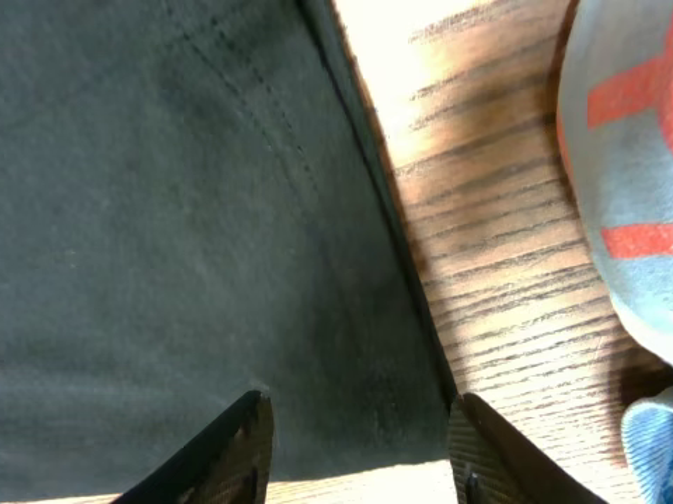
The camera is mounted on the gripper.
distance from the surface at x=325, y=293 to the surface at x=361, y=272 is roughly 1.3 cm
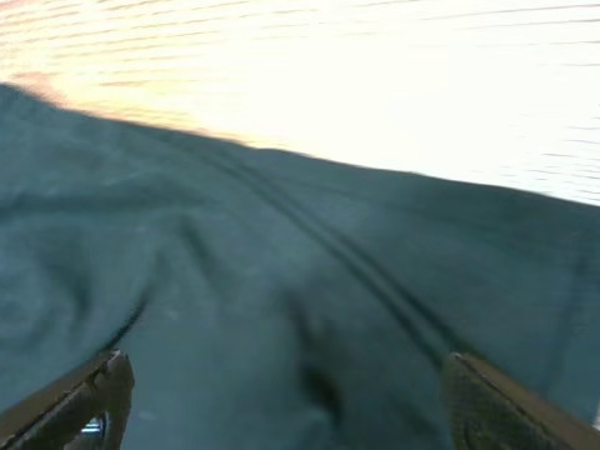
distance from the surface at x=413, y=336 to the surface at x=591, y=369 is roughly 6.4 cm
